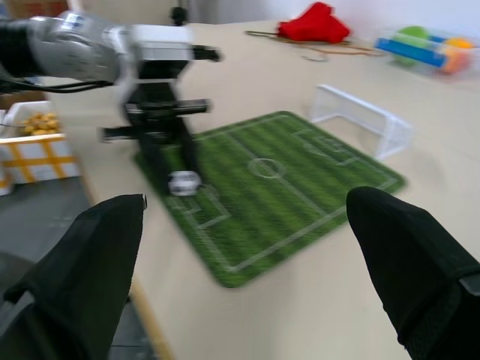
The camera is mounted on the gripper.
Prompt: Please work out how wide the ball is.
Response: about 1.1 inches

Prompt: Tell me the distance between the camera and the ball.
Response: about 9.8 inches

